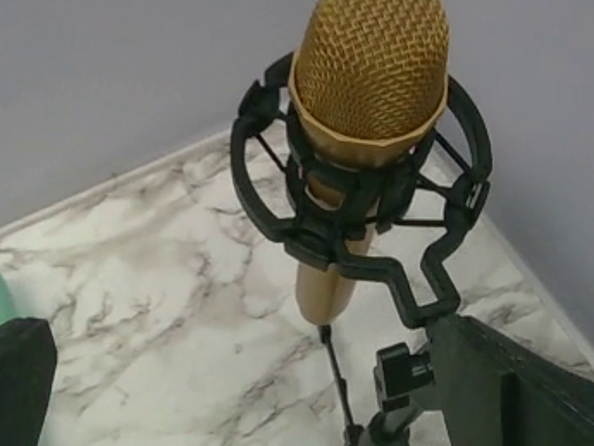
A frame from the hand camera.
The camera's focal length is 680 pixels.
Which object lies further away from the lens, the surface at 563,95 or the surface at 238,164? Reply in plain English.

Of the surface at 563,95 and the surface at 238,164, the more remote from the camera is the surface at 563,95.

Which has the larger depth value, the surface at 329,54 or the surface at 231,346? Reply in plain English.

Measured from the camera, the farther of the surface at 329,54 and the surface at 231,346 is the surface at 231,346.

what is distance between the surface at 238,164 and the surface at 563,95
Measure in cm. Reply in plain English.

The direct distance between the surface at 238,164 and the surface at 563,95 works out to 31.0 cm.

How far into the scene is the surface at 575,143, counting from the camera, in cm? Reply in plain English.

The range from the camera to the surface at 575,143 is 47.9 cm.

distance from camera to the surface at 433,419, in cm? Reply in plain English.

Seen from the camera, the surface at 433,419 lies at a depth of 47.1 cm.

